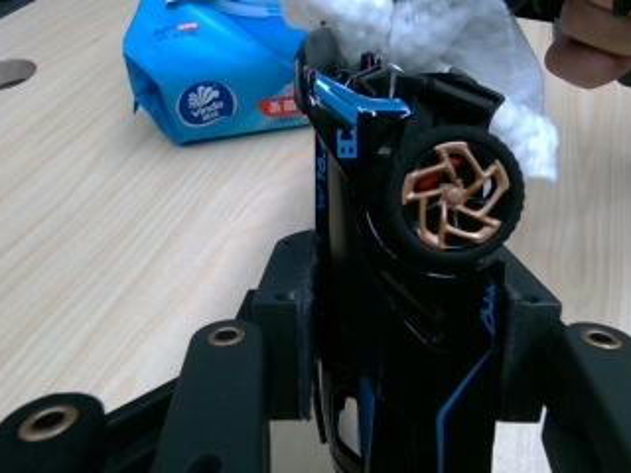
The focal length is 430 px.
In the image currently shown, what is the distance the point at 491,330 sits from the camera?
0.075 meters

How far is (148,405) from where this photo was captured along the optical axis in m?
0.068

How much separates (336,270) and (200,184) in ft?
0.679

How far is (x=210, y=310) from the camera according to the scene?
0.710 feet

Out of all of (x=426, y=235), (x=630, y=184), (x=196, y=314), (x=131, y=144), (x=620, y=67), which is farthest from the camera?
(x=131, y=144)

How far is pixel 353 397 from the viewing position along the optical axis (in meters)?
0.089

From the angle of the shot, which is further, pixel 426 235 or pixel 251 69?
pixel 251 69

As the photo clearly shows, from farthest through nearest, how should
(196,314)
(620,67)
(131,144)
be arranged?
(131,144) > (196,314) > (620,67)

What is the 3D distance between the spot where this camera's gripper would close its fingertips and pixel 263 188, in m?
0.168

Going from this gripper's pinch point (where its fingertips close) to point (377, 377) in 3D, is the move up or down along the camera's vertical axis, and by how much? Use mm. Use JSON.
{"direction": "down", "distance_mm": 19}

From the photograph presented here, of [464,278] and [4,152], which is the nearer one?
[464,278]

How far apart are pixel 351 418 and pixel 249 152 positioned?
0.226 meters

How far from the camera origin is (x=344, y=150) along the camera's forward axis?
0.077 metres

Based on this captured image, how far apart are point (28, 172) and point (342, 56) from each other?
10.74 inches

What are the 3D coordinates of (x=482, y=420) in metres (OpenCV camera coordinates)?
(0.031, 0.034, 0.077)

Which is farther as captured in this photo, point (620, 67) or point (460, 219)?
point (620, 67)

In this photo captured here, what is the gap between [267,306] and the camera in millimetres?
74

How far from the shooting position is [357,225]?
78mm

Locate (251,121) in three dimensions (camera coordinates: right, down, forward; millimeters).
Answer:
(-42, -76, 286)

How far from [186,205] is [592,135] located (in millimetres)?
276

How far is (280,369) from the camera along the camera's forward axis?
0.076m

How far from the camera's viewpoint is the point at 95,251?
0.804 ft

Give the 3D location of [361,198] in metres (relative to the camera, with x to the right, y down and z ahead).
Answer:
(0.009, -0.007, 0.077)

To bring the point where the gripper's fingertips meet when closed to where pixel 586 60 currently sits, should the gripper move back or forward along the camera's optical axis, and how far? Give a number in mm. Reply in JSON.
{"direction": "forward", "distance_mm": 49}

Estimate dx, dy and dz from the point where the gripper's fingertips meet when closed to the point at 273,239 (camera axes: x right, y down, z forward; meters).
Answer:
(-0.042, -0.006, 0.130)

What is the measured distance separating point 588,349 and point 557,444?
1.7cm

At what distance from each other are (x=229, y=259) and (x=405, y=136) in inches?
6.76
